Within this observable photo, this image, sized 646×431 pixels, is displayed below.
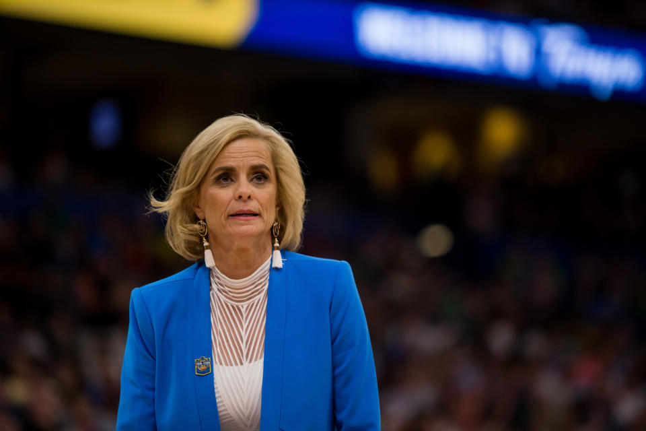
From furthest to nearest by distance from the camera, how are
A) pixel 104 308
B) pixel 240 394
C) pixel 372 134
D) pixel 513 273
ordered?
pixel 372 134
pixel 513 273
pixel 104 308
pixel 240 394

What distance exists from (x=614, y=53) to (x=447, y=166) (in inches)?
299

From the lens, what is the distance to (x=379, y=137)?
2416 centimetres

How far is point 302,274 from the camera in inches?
136

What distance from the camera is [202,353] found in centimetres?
332

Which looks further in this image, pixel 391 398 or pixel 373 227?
pixel 373 227

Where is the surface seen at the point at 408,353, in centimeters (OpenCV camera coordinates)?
(78, 126, 1441)

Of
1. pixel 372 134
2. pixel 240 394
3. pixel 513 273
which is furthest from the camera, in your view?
pixel 372 134

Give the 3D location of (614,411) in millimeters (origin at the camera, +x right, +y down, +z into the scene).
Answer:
(2563, 1721, 13930)

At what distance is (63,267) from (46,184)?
1.56 metres

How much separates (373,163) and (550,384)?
956cm

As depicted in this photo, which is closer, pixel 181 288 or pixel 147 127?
pixel 181 288

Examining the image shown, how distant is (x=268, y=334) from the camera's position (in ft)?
10.9

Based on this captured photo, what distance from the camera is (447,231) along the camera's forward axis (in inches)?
762

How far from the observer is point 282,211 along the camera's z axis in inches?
143

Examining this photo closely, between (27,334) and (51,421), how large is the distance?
1.60 m

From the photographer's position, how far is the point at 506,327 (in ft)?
52.0

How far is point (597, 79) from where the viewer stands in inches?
607

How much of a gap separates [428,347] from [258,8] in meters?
4.08

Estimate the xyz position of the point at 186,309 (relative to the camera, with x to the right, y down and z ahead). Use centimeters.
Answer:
(-29, 20, 342)

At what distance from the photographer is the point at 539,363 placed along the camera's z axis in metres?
14.9

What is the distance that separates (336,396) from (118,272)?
9.68 meters

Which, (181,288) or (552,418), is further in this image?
(552,418)
